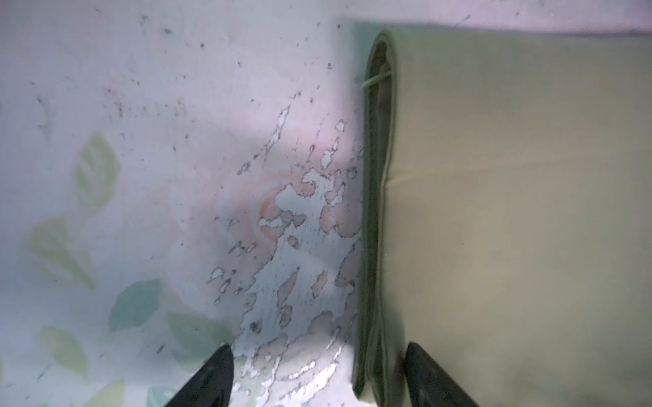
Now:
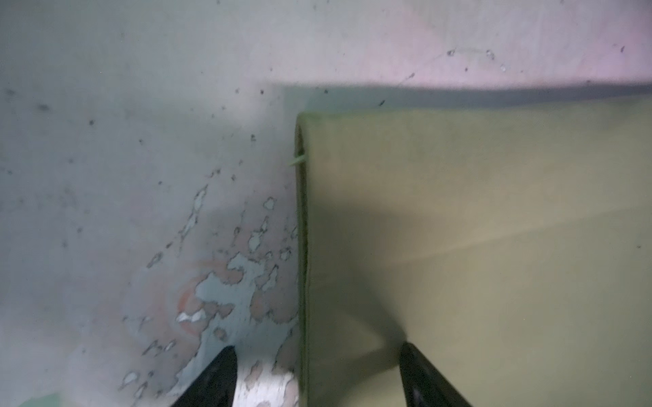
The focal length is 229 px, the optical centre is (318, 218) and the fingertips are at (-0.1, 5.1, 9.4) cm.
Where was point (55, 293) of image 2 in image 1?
[164, 190]
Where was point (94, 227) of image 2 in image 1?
[198, 135]
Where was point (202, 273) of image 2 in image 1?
[281, 184]
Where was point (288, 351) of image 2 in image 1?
[350, 265]
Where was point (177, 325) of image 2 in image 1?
[258, 229]
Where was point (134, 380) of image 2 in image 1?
[220, 276]
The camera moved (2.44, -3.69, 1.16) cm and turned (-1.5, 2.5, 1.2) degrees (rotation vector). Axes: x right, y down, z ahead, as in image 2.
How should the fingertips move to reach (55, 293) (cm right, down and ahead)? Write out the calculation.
Match in image 1: (164, 190)
Lens distortion: small
Without the rotation = (164, 190) rotated by (1.5, -2.5, -1.2) degrees = (148, 186)
Shift in y = 186 - 293 = -107 px
Pixels from centre = 186 - 218 = -32 px
Depth = (focal length * move down - pixels from centre * move ahead) / shift = (229 * (-3.69) - (-32) * 1.16) / (-107) = (-845.01 - (-37.12)) / (-107) = -807.89 / (-107) = 7.6 cm
Right of the camera ≈ -8.8 cm
Down from the camera ≈ 2.3 cm
From the fingertips = (right, down, depth) - fingertips = (-8.8, 2.3, 7.6) - (-0.1, 5.1, 9.4) = (-8.7, -2.8, -1.8) cm
Between the fingers? no
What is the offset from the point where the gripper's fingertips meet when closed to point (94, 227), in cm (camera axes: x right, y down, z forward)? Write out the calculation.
Match in image 1: (198, 135)
Lens distortion: small
Without the rotation = (198, 135) rotated by (1.5, -2.5, -1.2) degrees = (182, 129)
Shift in y = 129 - 227 = -98 px
Pixels from centre = 129 - 218 = -89 px
Depth = (focal length * move down - pixels from centre * move ahead) / shift = (229 * (-3.69) - (-89) * 1.16) / (-98) = (-845.01 - (-103.24)) / (-98) = -741.77 / (-98) = 7.6 cm
Right of the camera = (x - centre x) * depth / focal length = (94 - 318) * 7.6 / 229 = -7.4 cm
Down from the camera = (y - centre y) * depth / focal length = (227 - 218) * 7.6 / 229 = 0.3 cm
From the fingertips = (right, down, depth) - fingertips = (-7.4, 0.3, 7.6) - (-0.1, 5.1, 9.4) = (-7.3, -4.8, -1.8) cm
Between the fingers? no
